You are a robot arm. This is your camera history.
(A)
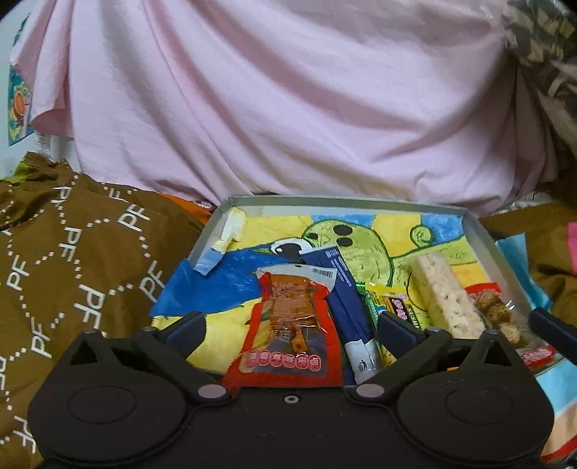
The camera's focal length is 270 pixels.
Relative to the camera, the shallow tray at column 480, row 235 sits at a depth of 28.6 centimetres.
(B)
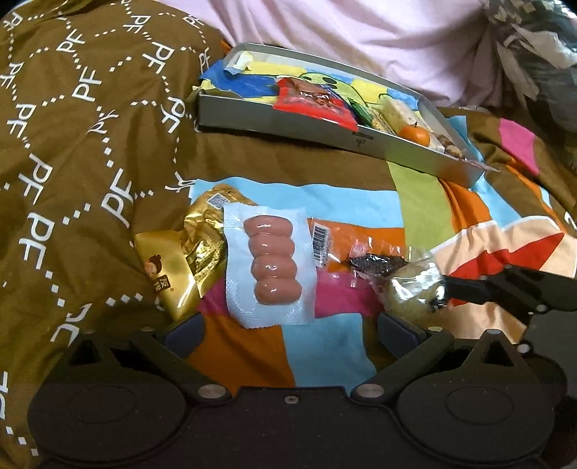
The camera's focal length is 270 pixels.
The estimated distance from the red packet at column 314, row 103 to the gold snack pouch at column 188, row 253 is 18.2 centimetres.
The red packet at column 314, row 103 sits 23.3 centimetres from the camera.
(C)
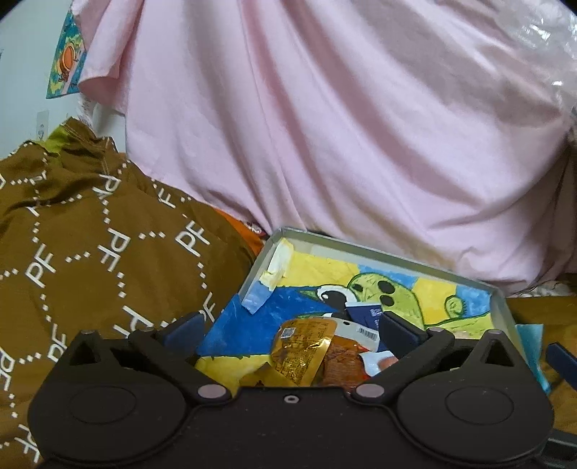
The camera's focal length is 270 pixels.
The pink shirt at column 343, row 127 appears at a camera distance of 30.1 centimetres.
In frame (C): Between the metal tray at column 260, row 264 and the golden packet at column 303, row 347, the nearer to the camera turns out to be the golden packet.
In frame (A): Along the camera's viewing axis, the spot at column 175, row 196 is 33.8 centimetres out.
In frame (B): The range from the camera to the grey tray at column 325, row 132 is 24.3 centimetres.
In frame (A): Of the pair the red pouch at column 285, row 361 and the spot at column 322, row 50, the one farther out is the spot at column 322, row 50.
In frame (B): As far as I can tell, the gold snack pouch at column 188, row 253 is 15.7 centimetres from the camera.
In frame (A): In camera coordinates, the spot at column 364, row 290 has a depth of 23.4 centimetres.
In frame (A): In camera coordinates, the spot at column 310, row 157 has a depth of 31.5 centimetres.
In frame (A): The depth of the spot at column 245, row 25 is 26.0 centimetres.
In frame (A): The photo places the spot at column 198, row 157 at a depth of 31.3 centimetres.
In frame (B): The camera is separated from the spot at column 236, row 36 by 32.2 centimetres.
